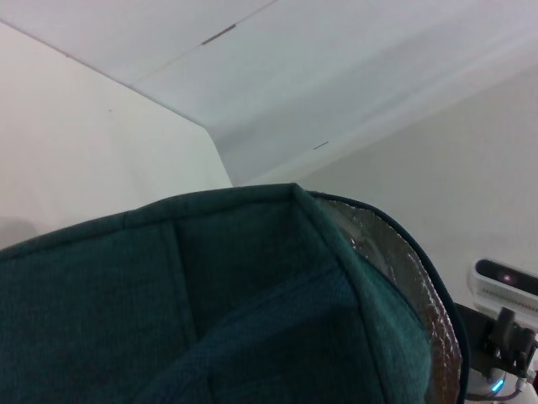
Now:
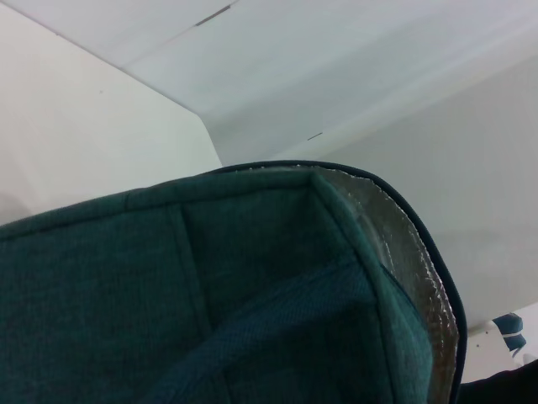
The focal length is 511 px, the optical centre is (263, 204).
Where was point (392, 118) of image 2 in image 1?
[398, 126]
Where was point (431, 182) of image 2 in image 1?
[438, 190]
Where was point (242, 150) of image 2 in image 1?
[248, 160]
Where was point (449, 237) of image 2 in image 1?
[456, 245]
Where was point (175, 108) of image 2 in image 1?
[182, 123]
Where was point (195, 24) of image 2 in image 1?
[201, 43]
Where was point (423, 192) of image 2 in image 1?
[429, 200]
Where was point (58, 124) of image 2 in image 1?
[68, 145]
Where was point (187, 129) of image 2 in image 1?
[193, 142]
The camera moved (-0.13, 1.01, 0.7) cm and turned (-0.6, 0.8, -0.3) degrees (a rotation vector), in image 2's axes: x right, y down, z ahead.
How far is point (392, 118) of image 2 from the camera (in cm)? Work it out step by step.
In image 1: (398, 126)
Lens distortion: small
Without the rotation = (398, 126) rotated by (0.6, -0.8, 0.3) degrees = (391, 121)
Disparity in y = 121 - 118 = 3 px, too small to triangulate
Depth ~ 134.4 cm
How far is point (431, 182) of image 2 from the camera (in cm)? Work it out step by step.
In image 1: (438, 190)
Lens distortion: small
Without the rotation = (438, 190) rotated by (0.6, -0.8, 0.3) degrees = (430, 186)
Disparity in y = 186 - 182 = 4 px, too small to triangulate
Depth ~ 140.7 cm
